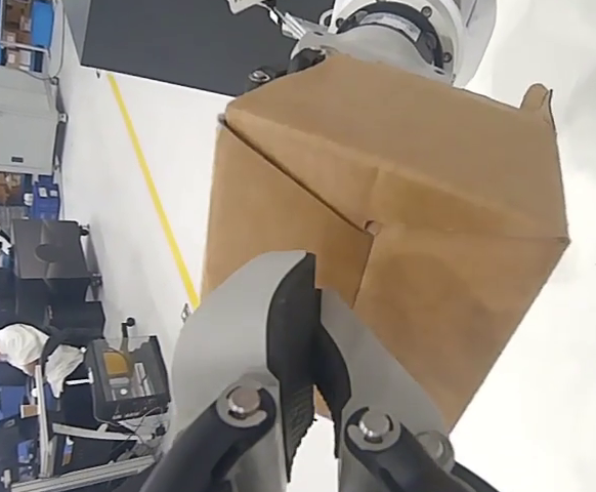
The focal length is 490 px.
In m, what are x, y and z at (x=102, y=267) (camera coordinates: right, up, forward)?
(-1.726, -0.185, 4.353)

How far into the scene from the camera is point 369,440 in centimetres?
8.3

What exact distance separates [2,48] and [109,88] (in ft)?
8.92

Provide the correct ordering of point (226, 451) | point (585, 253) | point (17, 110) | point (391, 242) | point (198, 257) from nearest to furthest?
point (226, 451)
point (391, 242)
point (585, 253)
point (198, 257)
point (17, 110)

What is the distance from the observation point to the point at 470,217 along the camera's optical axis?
13.4 cm

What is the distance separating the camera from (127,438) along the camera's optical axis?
3049 millimetres

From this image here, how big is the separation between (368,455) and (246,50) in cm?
113.4

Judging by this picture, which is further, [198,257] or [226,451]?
[198,257]

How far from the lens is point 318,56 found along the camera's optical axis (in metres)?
0.21

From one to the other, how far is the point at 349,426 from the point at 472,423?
474mm

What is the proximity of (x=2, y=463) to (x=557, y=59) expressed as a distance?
3.27m

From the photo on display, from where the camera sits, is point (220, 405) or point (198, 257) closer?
point (220, 405)

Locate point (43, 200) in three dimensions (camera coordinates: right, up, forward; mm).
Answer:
(-2907, 521, 5669)

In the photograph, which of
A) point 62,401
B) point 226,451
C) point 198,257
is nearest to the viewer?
point 226,451

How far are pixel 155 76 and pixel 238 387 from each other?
110.7 centimetres

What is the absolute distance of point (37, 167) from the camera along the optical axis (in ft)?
17.85

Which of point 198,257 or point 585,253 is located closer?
point 585,253

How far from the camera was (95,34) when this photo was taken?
97.9 centimetres

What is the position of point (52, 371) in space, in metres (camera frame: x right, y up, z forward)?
(-1.574, -0.798, 3.071)

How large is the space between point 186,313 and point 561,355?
252.3cm

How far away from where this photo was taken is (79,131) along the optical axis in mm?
5029

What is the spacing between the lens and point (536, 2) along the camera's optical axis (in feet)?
1.50

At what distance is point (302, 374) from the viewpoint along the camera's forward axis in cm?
11.5
